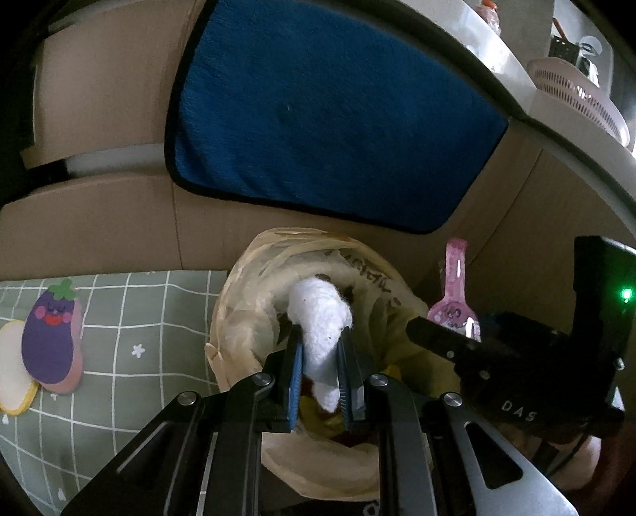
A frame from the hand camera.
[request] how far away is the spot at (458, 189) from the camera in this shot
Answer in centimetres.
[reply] 28 cm
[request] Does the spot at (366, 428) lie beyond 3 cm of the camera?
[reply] yes
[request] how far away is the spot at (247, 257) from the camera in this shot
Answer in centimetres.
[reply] 18 cm
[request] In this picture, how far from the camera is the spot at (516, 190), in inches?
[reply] 10 in
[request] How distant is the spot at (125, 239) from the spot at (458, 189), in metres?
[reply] 0.41 m
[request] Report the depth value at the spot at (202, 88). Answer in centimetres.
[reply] 12 cm
